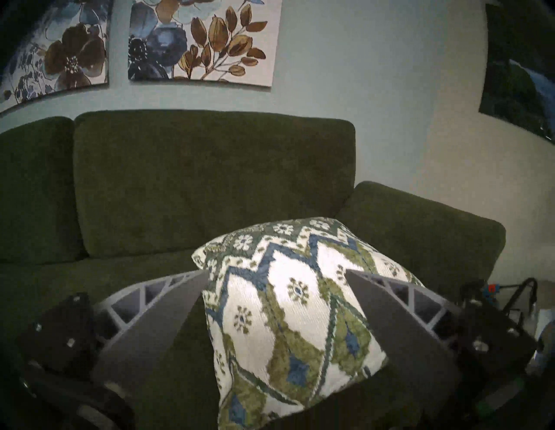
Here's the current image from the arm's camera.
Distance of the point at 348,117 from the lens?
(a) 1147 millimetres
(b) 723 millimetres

a

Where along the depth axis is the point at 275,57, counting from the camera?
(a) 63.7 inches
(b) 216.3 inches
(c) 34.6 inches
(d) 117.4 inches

c

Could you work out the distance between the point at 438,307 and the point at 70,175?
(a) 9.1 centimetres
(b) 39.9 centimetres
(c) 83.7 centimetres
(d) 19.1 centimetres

c

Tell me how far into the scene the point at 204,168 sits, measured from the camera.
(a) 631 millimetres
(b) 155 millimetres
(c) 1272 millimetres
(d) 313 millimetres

a

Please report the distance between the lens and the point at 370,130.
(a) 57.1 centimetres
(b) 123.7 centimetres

b

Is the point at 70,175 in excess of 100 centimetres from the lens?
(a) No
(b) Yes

a

